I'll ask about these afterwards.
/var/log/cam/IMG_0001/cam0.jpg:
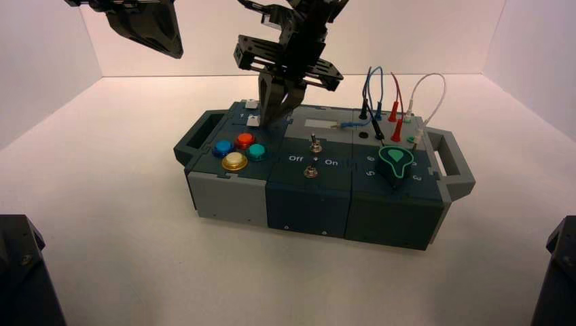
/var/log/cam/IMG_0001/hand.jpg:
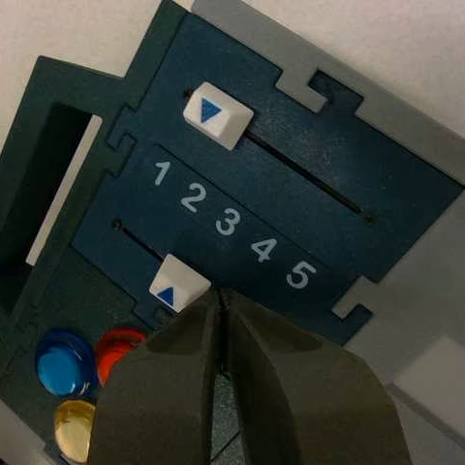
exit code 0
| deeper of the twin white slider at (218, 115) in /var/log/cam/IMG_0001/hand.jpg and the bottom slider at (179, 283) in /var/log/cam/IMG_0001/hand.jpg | bottom slider |
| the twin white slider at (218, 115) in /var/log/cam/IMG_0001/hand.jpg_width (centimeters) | 2.0 |
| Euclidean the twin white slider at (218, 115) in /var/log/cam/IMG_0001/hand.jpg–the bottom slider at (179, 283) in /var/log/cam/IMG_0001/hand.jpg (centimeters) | 5.9 |
